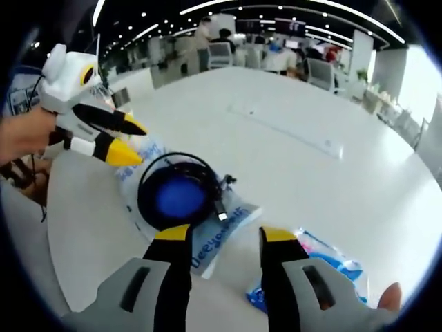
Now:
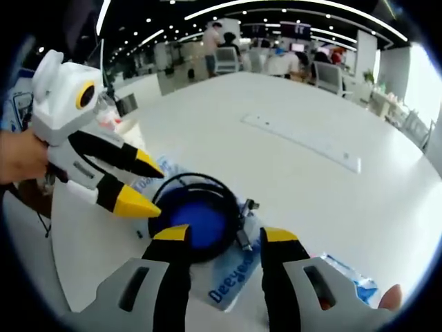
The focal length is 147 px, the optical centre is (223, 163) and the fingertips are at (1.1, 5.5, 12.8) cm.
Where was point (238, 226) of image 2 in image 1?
[215, 197]
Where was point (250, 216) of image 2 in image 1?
[228, 190]
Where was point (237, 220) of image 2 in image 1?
[214, 192]
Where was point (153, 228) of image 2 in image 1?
[141, 201]
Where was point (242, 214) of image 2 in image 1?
[220, 187]
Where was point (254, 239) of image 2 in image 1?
[231, 211]
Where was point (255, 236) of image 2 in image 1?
[233, 208]
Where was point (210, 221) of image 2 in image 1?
[190, 195]
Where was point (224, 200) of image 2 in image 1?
[204, 176]
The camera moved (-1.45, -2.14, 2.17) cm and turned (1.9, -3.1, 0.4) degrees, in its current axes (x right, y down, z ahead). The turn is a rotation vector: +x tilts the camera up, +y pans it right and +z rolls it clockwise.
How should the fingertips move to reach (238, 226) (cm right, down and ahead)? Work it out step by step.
In image 1: (215, 197)
Lens distortion: too large to triangulate
Depth by eye ≈ 14.1 cm
Right of the camera ≈ 1.5 cm
Down from the camera ≈ 6.5 cm
Offset = (right, down, depth) − fingertips = (1.5, 6.5, 14.1) − (1.1, 5.5, 12.8) = (0.4, 1.0, 1.3) cm
Would the fingertips close on that exact spot? maybe
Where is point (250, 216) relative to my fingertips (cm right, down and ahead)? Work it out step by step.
In image 1: (228, 190)
Lens distortion: too large to triangulate
Depth by eye ≈ 16.2 cm
Right of the camera ≈ 3.1 cm
Down from the camera ≈ 6.2 cm
Offset = (right, down, depth) − fingertips = (3.1, 6.2, 16.2) − (1.1, 5.5, 12.8) = (2.0, 0.7, 3.4) cm
Would the fingertips close on that exact spot? no
